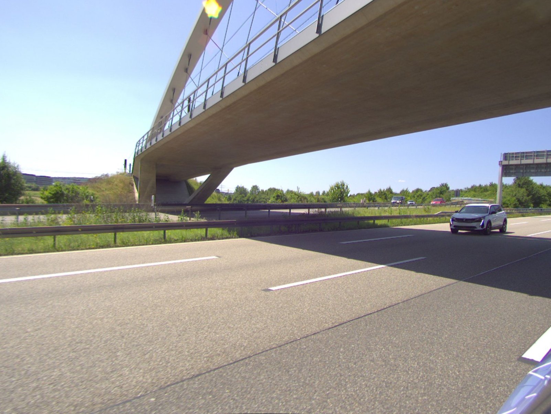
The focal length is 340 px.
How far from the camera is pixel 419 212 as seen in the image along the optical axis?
101 ft

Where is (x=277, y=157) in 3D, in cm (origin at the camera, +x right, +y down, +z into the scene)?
(18, -456, 3272)

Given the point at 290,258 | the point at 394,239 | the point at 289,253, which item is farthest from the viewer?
the point at 394,239

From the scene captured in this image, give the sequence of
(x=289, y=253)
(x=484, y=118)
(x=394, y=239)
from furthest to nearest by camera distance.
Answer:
(x=484, y=118)
(x=394, y=239)
(x=289, y=253)

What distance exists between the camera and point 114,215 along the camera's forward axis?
15.6 meters

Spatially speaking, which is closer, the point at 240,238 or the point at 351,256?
the point at 351,256

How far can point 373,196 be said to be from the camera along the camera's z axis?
7204 centimetres

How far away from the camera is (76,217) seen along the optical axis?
14.9 m

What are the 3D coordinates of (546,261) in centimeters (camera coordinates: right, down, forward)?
(730, 140, 946)

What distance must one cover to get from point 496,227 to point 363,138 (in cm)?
889

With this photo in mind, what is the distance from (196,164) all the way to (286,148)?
591 inches

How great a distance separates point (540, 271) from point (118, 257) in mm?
10536

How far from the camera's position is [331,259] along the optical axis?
9.43 meters

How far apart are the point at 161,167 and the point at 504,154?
49700 mm

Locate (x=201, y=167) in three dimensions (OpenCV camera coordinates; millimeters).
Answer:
(-9394, -4887, 43177)

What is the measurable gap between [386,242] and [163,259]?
28.4 ft

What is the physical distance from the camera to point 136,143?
119 ft

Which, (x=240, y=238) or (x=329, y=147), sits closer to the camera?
(x=240, y=238)

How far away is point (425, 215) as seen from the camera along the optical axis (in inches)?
1161

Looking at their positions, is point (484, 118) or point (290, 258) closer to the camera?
point (290, 258)

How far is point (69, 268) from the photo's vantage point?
7838 mm

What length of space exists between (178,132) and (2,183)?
1529 centimetres

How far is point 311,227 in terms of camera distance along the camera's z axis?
20674 millimetres
